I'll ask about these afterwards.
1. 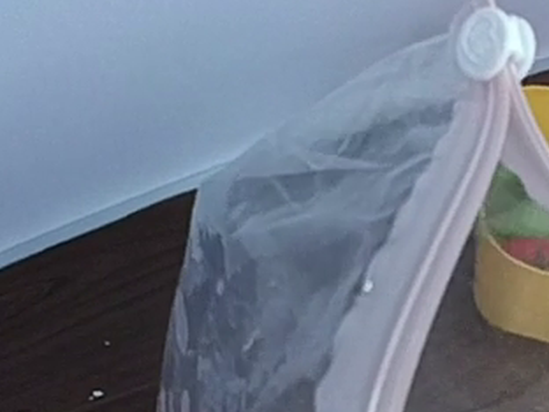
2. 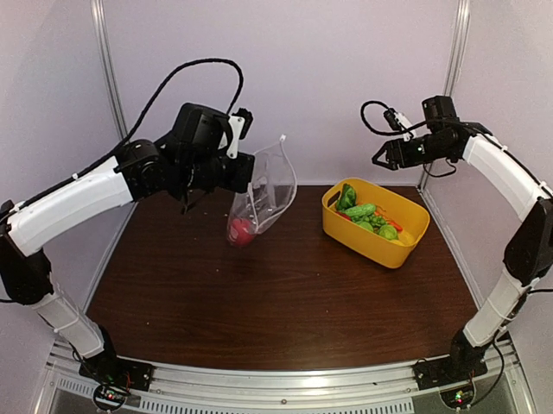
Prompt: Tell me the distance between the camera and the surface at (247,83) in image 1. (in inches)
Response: 22.6 inches

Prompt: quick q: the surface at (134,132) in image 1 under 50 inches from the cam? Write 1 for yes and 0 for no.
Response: 1

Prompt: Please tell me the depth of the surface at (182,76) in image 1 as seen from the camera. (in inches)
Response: 21.4 inches

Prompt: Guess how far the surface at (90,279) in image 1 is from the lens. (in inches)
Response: 21.5 inches

